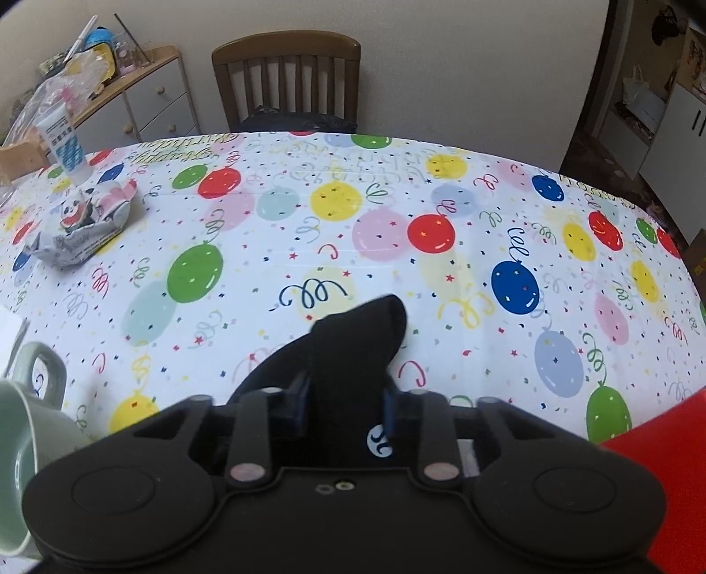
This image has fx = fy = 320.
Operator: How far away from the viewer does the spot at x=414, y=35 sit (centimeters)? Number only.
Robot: 66.4
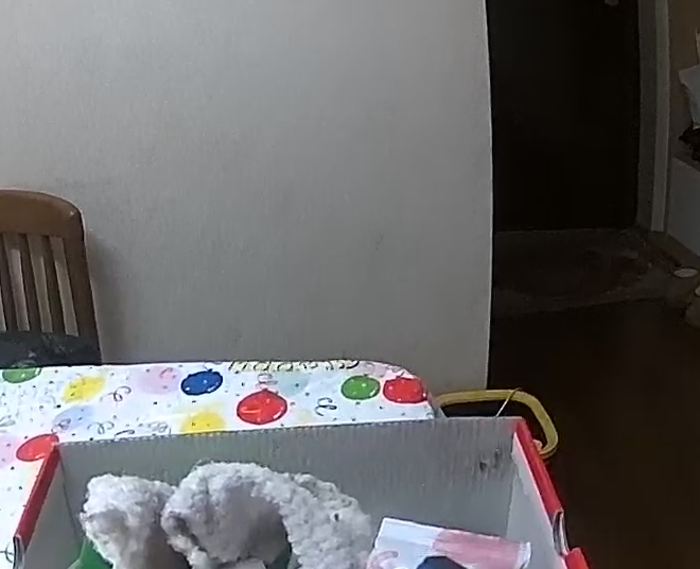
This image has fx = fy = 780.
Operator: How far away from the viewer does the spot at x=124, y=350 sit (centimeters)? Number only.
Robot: 145.9
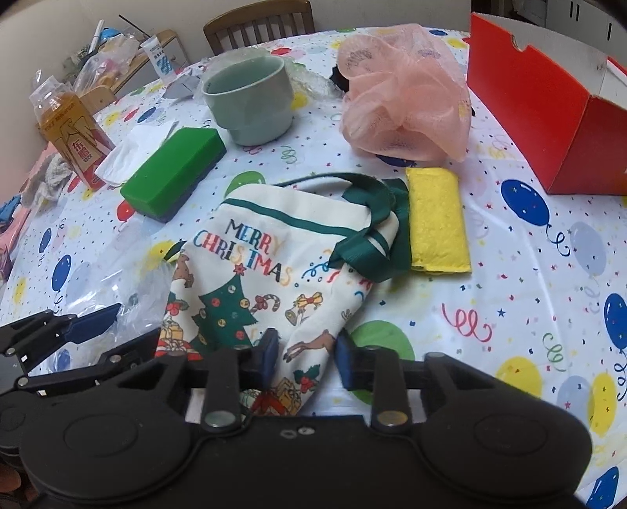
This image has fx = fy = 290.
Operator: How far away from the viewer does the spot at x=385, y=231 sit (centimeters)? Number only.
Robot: 17.8
